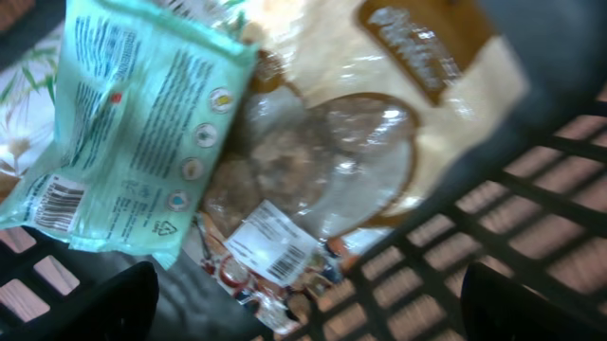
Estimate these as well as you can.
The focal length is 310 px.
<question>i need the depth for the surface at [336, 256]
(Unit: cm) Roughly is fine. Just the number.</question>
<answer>19</answer>
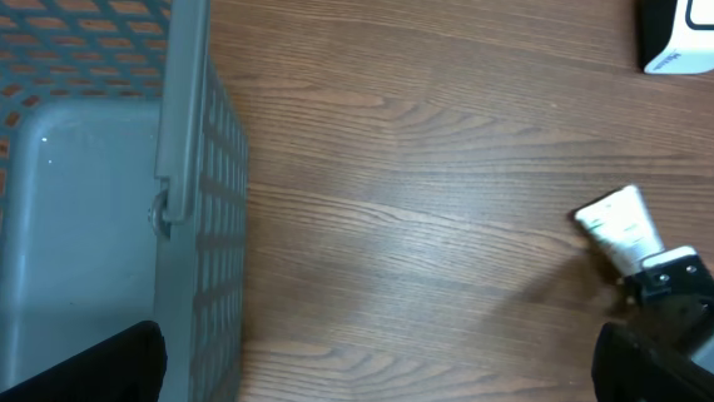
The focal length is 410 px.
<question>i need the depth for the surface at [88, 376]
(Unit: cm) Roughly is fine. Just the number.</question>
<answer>7</answer>
